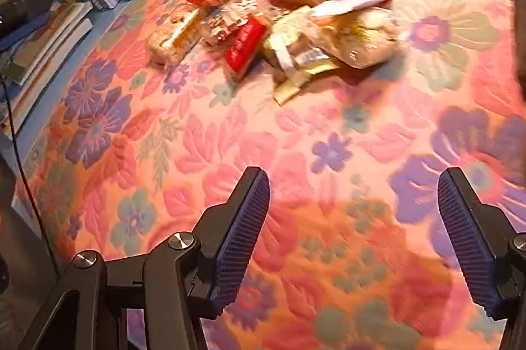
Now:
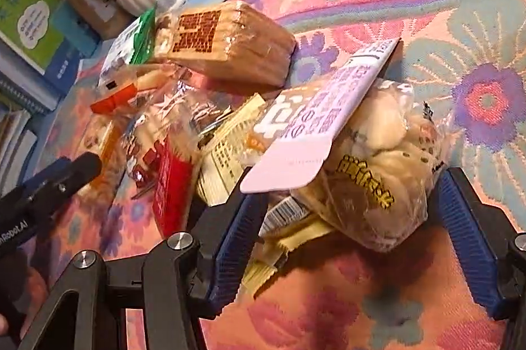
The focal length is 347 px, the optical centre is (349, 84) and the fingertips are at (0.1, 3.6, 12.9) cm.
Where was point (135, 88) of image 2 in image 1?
out of view
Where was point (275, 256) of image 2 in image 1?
[300, 81]
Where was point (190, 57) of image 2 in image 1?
out of view
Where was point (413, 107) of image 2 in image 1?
[388, 19]
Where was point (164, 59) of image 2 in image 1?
out of view
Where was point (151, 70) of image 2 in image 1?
out of view
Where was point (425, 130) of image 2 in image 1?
[391, 28]
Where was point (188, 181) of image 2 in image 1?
[258, 40]
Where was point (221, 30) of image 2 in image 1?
out of view
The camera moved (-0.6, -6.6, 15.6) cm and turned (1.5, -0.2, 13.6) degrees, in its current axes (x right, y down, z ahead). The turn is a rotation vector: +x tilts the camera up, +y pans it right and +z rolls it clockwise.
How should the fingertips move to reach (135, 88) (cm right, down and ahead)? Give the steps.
In image 1: out of view, so can't triangulate
Depth by eye ~ 21.3 cm
Right of the camera ~ -15.2 cm
Down from the camera ~ 0.2 cm
From the fingertips = (right, down, depth) - fingertips = (-15.2, 0.2, 21.3) - (0.1, 3.6, 12.9) = (-15.3, -3.4, 8.4) cm
If I closed now, would that point be between the fingertips? no
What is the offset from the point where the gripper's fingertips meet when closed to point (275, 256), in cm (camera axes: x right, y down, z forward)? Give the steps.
In image 1: (300, 81)
Lens distortion: too large to triangulate
Depth by eye ~ 14.5 cm
Right of the camera ~ -3.4 cm
Down from the camera ~ 8.1 cm
From the fingertips = (right, down, depth) - fingertips = (-3.4, 8.1, 14.5) - (0.1, 3.6, 12.9) = (-3.5, 4.5, 1.6) cm
If I closed now, would that point be between the fingertips? no
